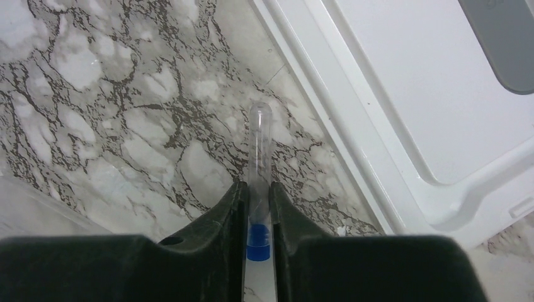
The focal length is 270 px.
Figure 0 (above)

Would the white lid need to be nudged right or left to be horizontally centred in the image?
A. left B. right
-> A. left
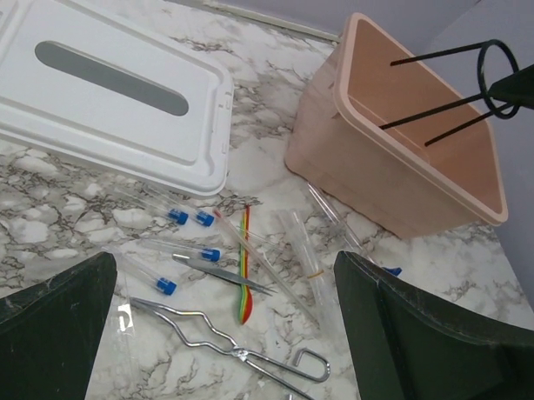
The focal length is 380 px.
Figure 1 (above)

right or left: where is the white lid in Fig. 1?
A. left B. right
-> A. left
